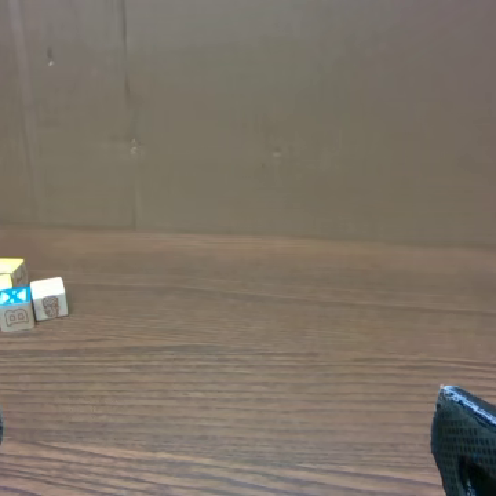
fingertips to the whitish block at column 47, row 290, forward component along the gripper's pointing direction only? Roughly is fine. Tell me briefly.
31 centimetres from the fingertips.

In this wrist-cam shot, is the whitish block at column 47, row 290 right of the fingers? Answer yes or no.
no

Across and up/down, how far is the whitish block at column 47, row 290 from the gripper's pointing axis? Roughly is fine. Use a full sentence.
Move the gripper 16 centimetres to the left and 15 centimetres down.

